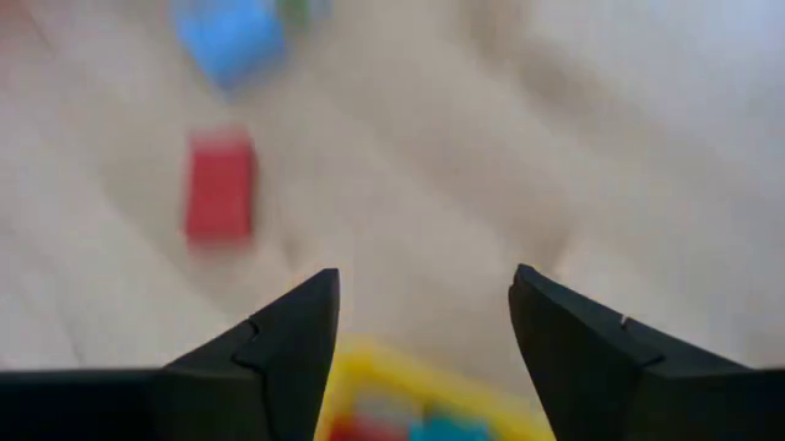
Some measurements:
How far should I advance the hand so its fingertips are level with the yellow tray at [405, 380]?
3 inches

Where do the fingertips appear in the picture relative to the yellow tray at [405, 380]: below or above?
above

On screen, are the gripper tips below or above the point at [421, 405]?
above

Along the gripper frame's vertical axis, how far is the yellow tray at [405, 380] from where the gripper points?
4 inches down

